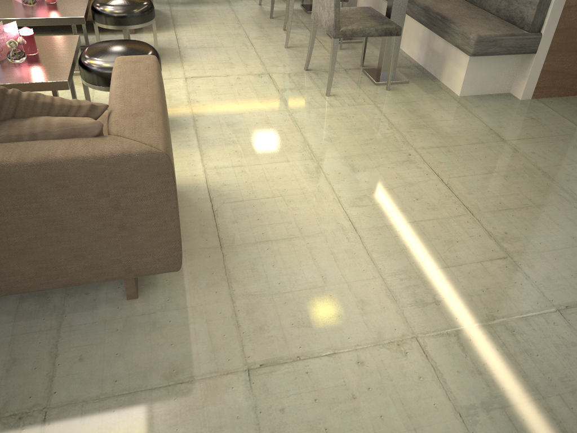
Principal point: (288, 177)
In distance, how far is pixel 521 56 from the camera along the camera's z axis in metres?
3.35

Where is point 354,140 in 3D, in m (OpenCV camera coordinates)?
(0.37, -0.21, 2.83)

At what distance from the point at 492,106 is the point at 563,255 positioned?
145cm

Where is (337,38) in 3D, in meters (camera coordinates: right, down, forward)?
(0.31, -0.87, 3.12)

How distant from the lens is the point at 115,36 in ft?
13.3

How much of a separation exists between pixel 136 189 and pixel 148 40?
9.34 feet

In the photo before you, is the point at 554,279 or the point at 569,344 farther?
the point at 554,279

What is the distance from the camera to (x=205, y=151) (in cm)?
265

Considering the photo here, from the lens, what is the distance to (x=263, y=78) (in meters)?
3.49

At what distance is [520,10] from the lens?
10.5ft

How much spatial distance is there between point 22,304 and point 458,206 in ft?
6.12

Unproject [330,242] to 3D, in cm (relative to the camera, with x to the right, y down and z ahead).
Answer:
(18, 27, 210)

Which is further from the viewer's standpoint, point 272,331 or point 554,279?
point 554,279

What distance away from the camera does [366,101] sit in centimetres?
326

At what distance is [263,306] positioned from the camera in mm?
1791

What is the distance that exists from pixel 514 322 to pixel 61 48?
2.51 metres

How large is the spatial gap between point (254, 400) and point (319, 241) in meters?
0.76

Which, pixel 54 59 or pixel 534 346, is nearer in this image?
pixel 534 346

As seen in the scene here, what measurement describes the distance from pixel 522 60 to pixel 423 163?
131 centimetres

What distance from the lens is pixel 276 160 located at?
2.61 metres

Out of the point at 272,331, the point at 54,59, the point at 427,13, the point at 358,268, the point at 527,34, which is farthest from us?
the point at 427,13

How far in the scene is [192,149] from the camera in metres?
2.66

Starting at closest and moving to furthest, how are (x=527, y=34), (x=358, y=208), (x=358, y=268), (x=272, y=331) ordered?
(x=272, y=331) → (x=358, y=268) → (x=358, y=208) → (x=527, y=34)
